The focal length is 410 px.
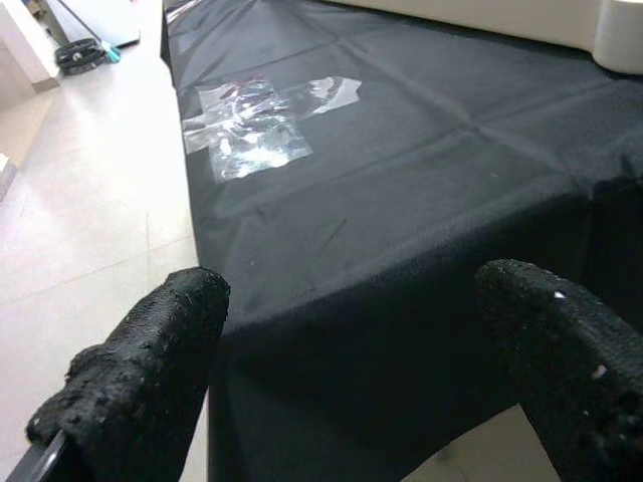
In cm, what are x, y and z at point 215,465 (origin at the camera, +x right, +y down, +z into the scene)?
(-4.2, 9.1, 16.9)

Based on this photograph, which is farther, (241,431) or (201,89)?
(201,89)

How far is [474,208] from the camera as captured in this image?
0.17 m

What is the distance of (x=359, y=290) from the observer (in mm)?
157

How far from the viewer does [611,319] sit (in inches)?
2.59

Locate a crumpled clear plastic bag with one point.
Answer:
[255,126]

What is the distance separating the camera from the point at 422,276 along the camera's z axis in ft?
0.52

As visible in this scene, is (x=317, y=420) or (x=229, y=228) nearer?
(x=317, y=420)

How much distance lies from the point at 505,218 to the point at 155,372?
0.15 m

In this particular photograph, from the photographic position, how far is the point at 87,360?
6.2 centimetres

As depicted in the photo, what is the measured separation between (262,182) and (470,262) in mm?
118

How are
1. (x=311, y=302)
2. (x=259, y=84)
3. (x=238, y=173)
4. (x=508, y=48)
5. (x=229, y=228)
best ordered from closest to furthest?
1. (x=311, y=302)
2. (x=229, y=228)
3. (x=238, y=173)
4. (x=508, y=48)
5. (x=259, y=84)

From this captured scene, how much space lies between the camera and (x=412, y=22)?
373mm

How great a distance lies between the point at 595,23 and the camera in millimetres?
238

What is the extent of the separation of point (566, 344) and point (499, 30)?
313 millimetres

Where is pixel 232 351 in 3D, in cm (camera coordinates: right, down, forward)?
(-3.2, 4.1, 15.3)

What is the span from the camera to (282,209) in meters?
0.20

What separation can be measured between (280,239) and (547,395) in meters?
0.13
